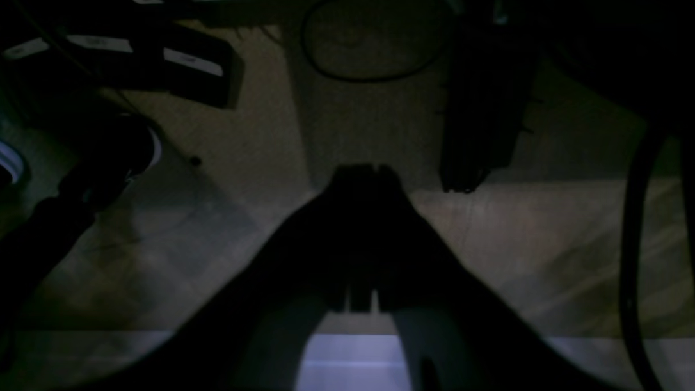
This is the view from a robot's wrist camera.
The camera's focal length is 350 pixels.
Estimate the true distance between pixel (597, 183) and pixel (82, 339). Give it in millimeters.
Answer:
1666
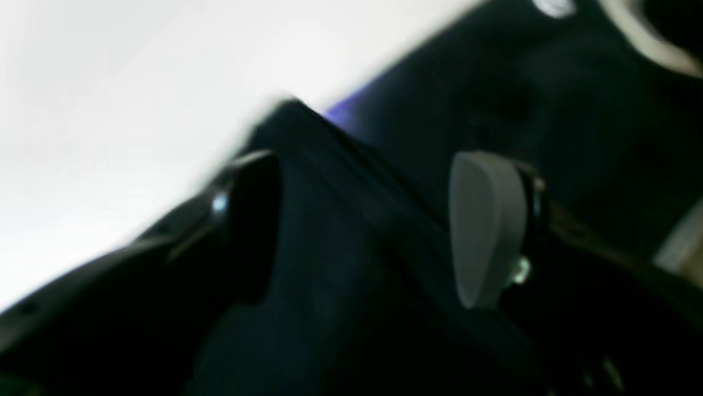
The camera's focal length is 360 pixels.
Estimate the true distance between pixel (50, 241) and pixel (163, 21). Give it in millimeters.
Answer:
142
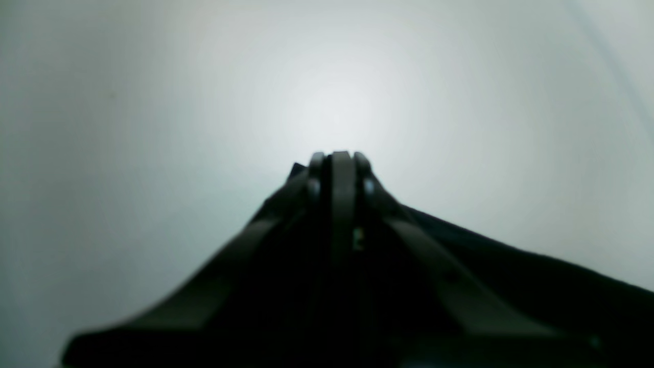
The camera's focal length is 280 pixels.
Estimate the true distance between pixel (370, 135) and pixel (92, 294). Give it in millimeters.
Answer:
162
